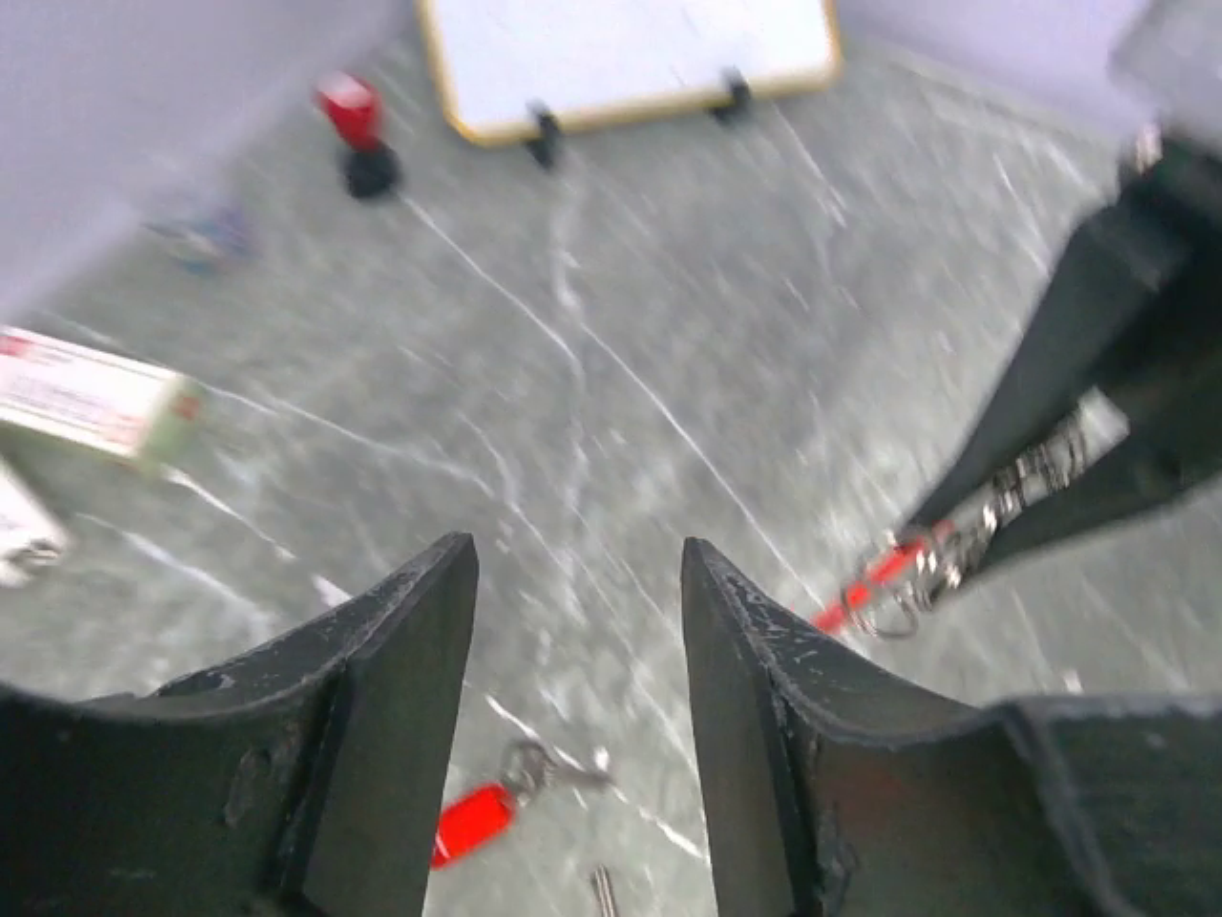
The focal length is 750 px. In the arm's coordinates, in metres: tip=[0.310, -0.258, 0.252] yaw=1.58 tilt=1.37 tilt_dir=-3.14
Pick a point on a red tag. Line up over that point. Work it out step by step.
Red tag: pixel (472, 820)
Where the gripper would land: (602, 742)
Offset right in the image ≈ -0.059 m
Offset up in the image ≈ -0.036 m
Image right, in the arm's axes = (cos(yaw), sin(yaw)) = (cos(1.58), sin(1.58)) = (-0.009, 1.000)
Image up, in the arm's axes = (-sin(yaw), cos(yaw)) = (-1.000, -0.009)
Move = offset right × image right + offset up × image up = -0.059 × (-0.009, 1.000) + (-0.036) × (-1.000, -0.009) = (0.037, -0.059) m
New position = tip + move = (0.310, -0.258) + (0.037, -0.059) = (0.347, -0.317) m
Distance to move = √(0.037² + (-0.059)²) = 0.070 m
Lined up to begin with (within 0.02 m)? 0.070 ≥ 0.02, so no
